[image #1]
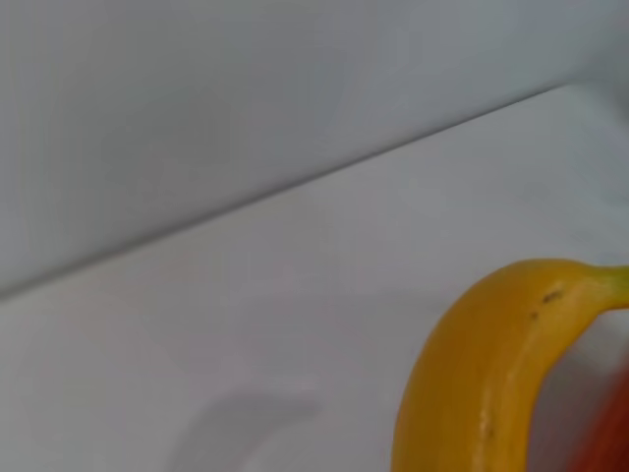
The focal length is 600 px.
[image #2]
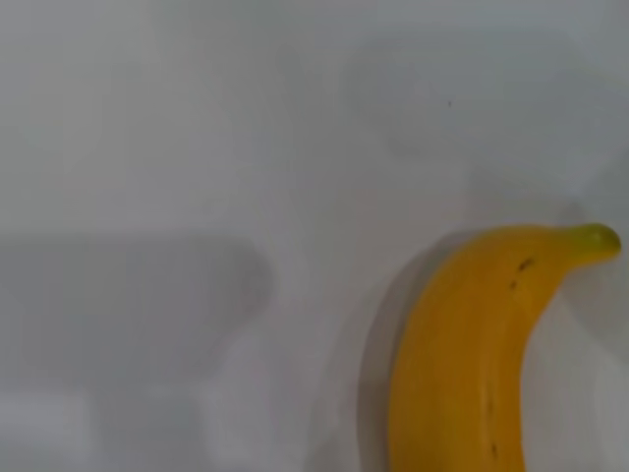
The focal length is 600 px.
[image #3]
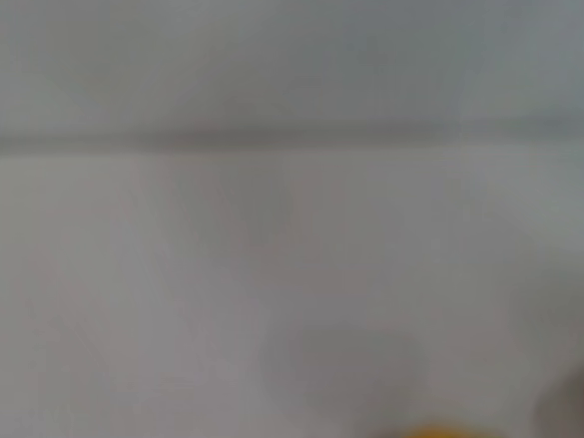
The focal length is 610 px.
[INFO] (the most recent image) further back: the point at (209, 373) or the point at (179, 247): point at (179, 247)
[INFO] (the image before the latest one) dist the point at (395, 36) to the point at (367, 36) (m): 0.012
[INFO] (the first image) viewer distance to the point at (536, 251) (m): 0.582
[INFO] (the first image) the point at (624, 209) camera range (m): 0.645
